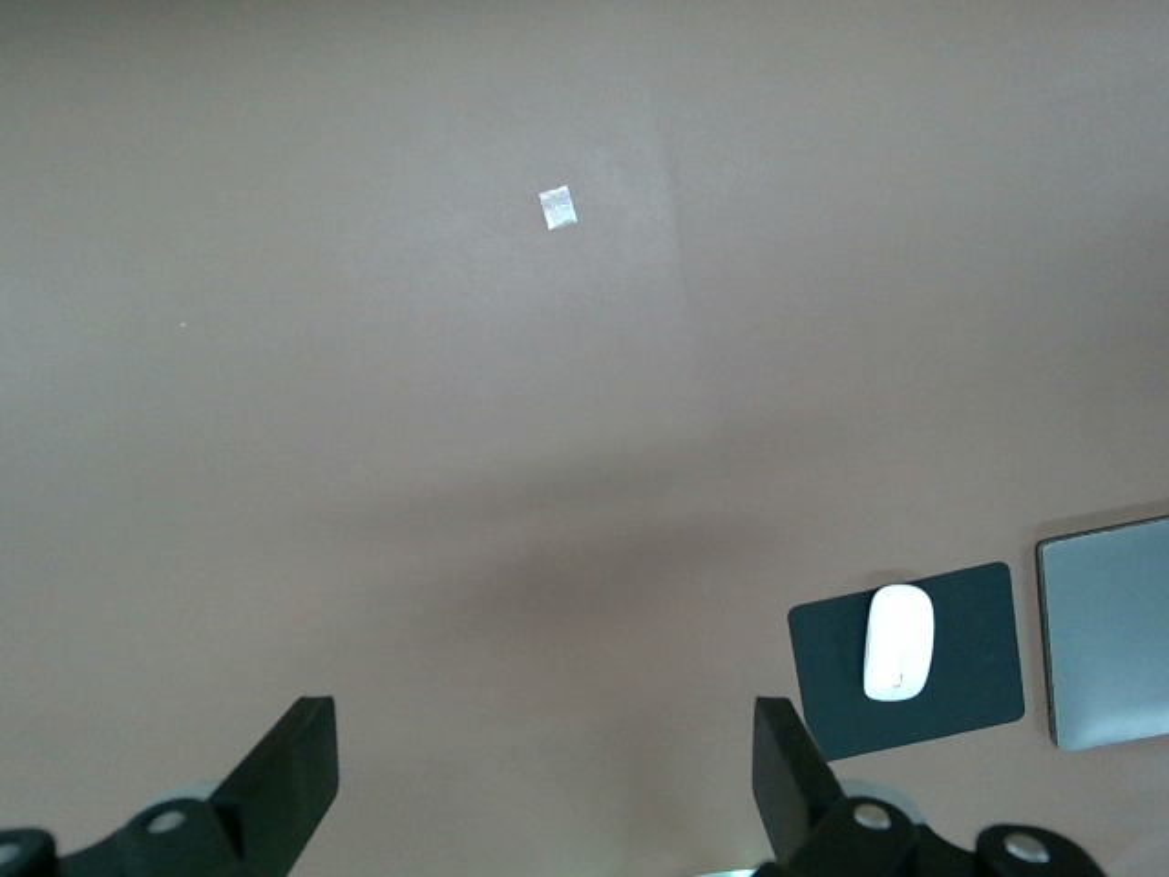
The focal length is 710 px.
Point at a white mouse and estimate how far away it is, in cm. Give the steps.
Pixel: (899, 644)
Opposite edges: (894, 700), (904, 585)
Apparent span = sqrt((904 - 894)^2 + (700 - 585)^2) = 115 px
Physical span ≈ 10.9 cm
Depth = focal length * physical span / apparent span = 710 * 10.9 / 115 = 67.3 cm
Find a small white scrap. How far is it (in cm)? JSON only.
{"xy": [558, 200], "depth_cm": 57.2}
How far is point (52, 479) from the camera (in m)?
0.60
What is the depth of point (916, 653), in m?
0.64
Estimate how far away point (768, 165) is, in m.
0.57
